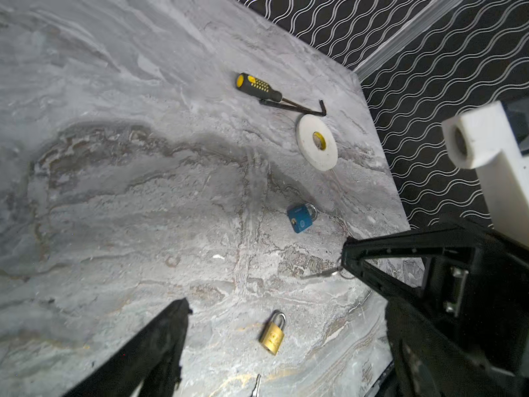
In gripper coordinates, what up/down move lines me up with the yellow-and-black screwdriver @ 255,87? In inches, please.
up by 2.3 in
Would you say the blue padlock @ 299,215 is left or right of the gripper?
right
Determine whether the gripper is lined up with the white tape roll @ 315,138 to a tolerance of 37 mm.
no
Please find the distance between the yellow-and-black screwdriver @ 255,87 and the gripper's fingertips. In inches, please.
about 14.0 in
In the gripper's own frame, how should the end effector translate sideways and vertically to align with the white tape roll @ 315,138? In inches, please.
right by 2.5 in / down by 1.6 in
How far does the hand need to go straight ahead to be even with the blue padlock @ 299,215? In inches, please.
about 9.4 in
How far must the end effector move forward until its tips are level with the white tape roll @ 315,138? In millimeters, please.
about 410 mm
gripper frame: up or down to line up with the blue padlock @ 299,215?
down
